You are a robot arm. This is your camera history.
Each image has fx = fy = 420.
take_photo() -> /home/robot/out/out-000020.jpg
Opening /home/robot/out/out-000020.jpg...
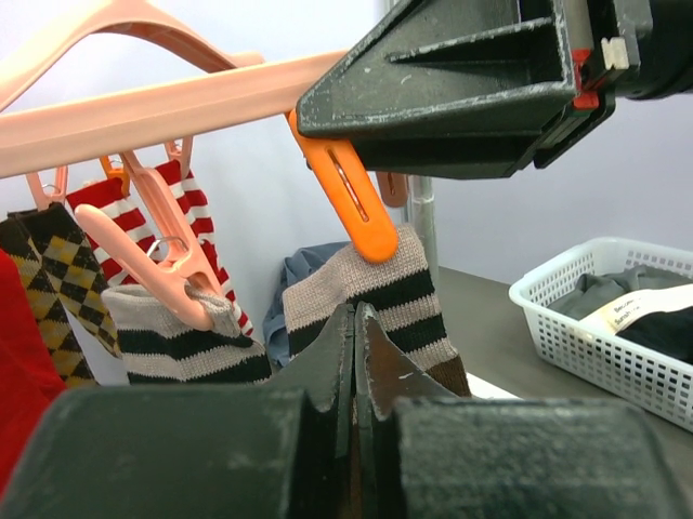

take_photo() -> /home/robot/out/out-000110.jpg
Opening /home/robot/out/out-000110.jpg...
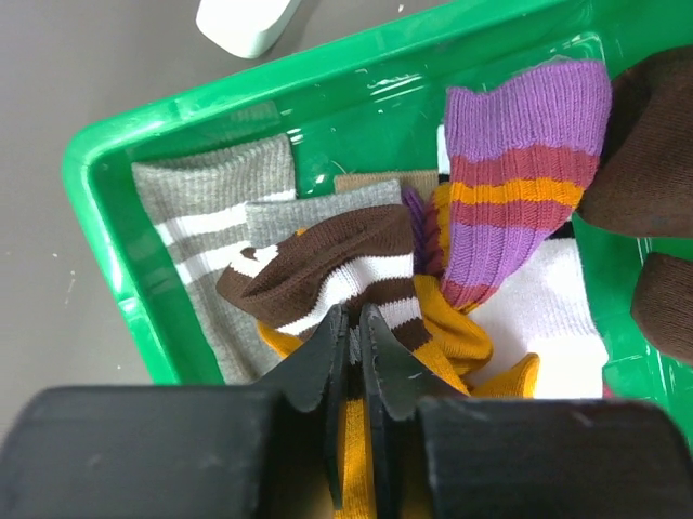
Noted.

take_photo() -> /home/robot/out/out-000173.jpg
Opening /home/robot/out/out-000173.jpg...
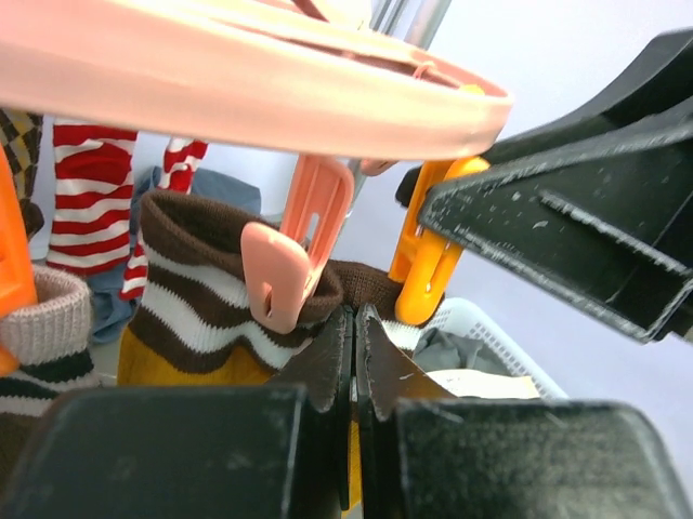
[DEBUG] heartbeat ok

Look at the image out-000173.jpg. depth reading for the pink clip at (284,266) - 12.1 cm
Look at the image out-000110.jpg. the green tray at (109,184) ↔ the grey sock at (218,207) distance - 4.5 cm
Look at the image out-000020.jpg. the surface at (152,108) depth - 12.2 cm
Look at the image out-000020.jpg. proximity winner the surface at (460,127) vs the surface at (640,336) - the surface at (460,127)
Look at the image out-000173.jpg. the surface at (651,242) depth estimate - 13.2 cm
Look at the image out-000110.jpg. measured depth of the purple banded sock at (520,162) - 15.8 cm
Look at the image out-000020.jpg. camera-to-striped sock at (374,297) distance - 14.9 cm
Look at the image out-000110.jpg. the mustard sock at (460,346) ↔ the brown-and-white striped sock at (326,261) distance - 6.5 cm
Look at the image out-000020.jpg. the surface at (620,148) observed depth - 61.7 cm
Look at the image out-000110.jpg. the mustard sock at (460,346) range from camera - 16.3 cm
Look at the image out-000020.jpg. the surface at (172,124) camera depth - 12.6 cm
